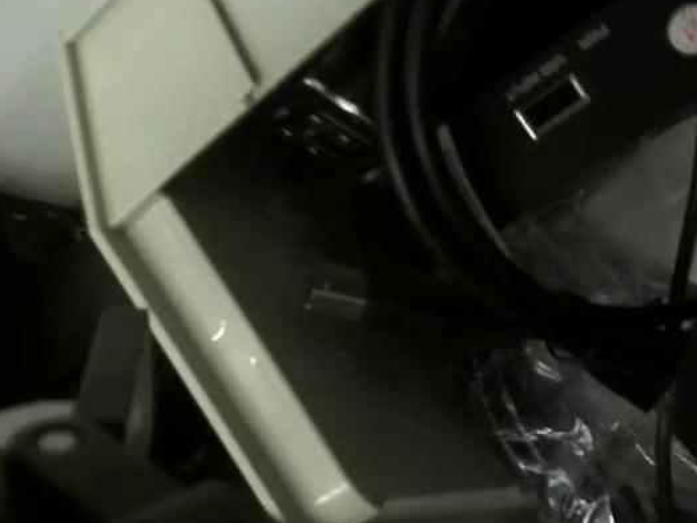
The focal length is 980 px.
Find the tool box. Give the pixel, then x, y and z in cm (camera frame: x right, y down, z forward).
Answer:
(246, 369), at (-2.4, 2.5, 22.6)

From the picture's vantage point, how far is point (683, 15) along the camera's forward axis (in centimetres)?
23.7

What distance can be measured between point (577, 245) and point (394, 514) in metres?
0.105

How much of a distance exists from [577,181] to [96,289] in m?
0.172

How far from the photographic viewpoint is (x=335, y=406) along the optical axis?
233 mm

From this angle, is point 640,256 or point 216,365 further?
point 640,256

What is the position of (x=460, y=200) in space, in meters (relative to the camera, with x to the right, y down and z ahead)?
(0.025, -0.014, 0.231)

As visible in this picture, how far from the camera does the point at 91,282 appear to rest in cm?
33.6

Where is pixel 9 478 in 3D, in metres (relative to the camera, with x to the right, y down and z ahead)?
(-0.038, 0.025, 0.106)

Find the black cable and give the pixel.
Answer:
(615, 318)

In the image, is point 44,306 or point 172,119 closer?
point 172,119

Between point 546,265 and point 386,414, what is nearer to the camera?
point 386,414

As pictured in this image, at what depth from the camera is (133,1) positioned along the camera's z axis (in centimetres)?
24.3

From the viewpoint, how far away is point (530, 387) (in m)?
0.295

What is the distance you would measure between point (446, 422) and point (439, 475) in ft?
0.086

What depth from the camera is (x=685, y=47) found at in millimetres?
238

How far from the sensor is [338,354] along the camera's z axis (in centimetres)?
25.0

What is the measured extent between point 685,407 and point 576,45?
107 mm

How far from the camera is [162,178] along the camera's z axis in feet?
0.747
